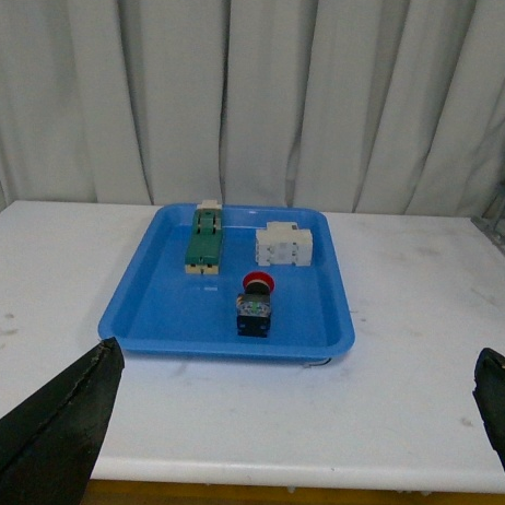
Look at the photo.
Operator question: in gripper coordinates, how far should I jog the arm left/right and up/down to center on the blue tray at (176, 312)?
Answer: Left 9.8 cm, then down 25.1 cm.
